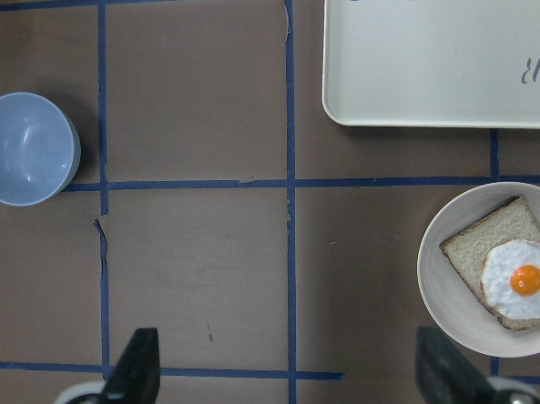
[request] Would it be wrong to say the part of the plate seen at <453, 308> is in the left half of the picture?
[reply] Yes.
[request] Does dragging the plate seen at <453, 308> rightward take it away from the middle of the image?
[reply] Yes.
